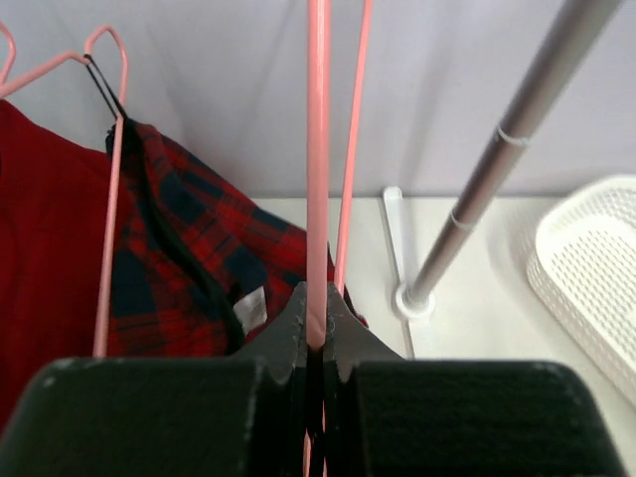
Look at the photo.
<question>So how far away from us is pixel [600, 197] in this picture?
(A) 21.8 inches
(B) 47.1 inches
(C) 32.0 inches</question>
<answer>A</answer>
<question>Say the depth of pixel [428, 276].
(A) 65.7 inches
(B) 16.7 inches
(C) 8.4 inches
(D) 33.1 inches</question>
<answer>B</answer>
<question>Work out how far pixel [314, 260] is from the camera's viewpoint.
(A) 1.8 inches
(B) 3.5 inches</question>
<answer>B</answer>
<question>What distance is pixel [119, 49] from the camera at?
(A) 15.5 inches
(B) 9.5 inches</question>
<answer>A</answer>
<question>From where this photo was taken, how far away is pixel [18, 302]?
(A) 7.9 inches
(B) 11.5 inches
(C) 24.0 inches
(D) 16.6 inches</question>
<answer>B</answer>
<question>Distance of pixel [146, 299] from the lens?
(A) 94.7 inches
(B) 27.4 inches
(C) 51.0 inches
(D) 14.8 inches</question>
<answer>D</answer>
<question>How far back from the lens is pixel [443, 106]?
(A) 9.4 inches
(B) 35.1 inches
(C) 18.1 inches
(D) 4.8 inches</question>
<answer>C</answer>
